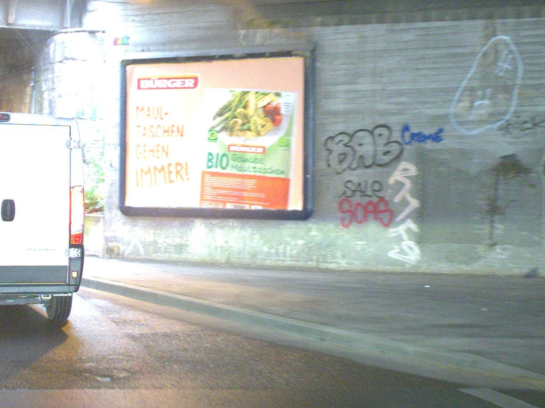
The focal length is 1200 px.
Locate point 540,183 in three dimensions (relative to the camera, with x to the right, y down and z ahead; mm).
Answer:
(4013, -308, 18103)

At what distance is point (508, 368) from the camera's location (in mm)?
9793

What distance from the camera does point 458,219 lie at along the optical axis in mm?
18727

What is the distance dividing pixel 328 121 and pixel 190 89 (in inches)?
107

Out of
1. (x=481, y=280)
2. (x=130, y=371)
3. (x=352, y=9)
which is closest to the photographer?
(x=130, y=371)

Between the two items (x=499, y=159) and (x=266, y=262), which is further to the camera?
(x=266, y=262)

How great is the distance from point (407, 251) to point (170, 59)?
5.51 metres

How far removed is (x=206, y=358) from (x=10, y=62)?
19.0 meters

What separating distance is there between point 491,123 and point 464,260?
2139 mm

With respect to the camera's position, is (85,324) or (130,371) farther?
(85,324)

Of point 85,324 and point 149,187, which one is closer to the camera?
point 85,324

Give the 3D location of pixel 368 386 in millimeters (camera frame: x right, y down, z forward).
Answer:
(748, 1410, 9336)

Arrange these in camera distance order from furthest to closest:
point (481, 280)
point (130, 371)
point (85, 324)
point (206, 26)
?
1. point (206, 26)
2. point (481, 280)
3. point (85, 324)
4. point (130, 371)

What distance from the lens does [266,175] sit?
66.5 feet

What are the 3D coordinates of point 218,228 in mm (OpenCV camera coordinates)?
(-938, 420, 20774)

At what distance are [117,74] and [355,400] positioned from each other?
16733 millimetres

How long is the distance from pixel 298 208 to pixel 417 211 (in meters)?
2.09

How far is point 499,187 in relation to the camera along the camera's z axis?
1839 cm

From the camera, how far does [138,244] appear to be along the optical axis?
21.6m

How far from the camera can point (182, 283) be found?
17.1 m

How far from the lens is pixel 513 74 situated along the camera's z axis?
1826 centimetres

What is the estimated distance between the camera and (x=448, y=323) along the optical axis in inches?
490

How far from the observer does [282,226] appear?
20.2 metres
